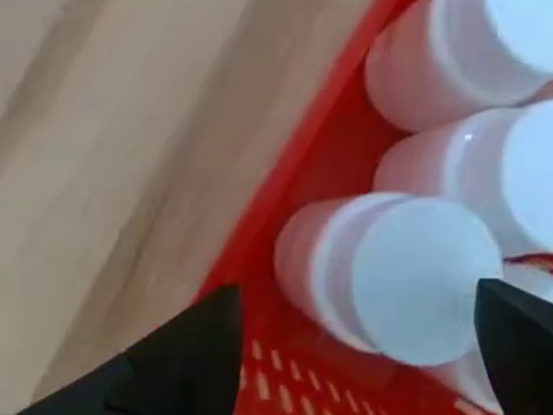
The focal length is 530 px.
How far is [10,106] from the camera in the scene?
0.542ft

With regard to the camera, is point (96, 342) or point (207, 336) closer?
point (207, 336)

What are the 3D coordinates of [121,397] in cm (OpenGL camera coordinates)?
(-1.8, -2.2, -6.3)

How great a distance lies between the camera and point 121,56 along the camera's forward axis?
0.17m

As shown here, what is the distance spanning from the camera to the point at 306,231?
0.465 ft

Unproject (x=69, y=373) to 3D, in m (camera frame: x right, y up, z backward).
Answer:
(-0.064, -0.052, -0.167)

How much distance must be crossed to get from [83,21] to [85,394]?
5.42 inches

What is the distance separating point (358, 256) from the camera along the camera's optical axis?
0.11 meters

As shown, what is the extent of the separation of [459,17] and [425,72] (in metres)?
0.02

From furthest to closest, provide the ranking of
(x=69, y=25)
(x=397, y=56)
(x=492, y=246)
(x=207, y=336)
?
(x=69, y=25)
(x=397, y=56)
(x=492, y=246)
(x=207, y=336)

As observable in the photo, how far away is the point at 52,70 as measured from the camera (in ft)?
0.55

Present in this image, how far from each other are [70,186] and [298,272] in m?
0.08

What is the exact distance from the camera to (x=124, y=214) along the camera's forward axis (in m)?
0.17

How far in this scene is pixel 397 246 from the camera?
110mm

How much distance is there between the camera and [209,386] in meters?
0.08

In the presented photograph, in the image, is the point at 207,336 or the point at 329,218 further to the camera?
the point at 329,218

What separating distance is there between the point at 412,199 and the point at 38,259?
0.12m

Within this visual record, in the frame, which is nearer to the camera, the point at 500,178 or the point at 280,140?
the point at 500,178

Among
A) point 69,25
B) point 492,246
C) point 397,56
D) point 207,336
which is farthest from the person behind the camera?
point 69,25

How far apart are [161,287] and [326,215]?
0.224 feet

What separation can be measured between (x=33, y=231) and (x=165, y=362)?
4.38 inches

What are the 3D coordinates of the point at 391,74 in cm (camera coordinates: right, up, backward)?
(3.4, 3.9, -15.3)

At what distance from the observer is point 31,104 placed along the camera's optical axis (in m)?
0.17
